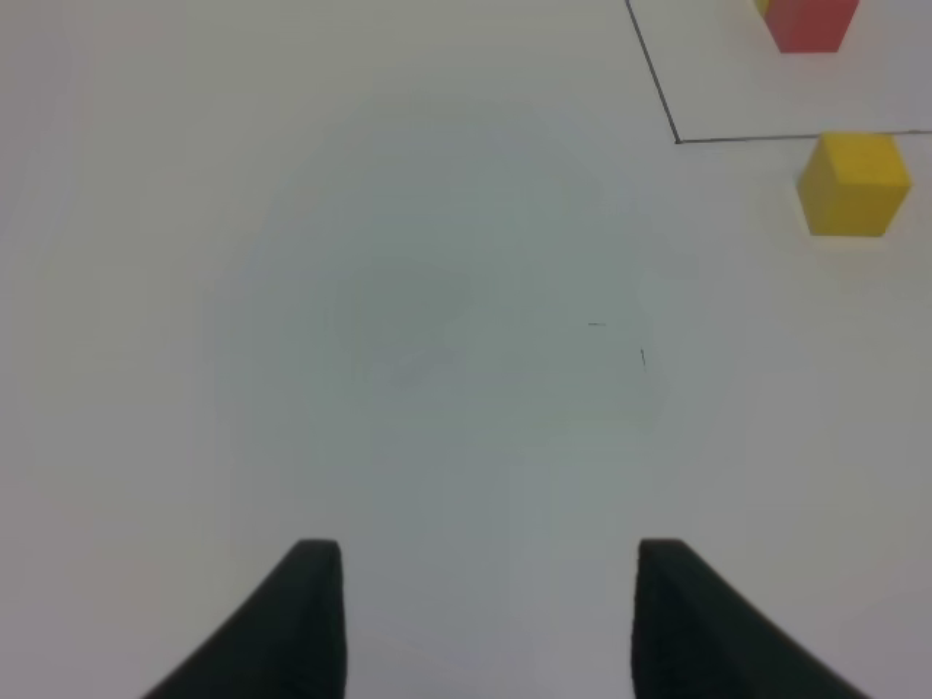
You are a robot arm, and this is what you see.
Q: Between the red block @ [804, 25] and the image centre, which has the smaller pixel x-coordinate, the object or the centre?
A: The centre
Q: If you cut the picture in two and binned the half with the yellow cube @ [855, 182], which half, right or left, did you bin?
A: Right
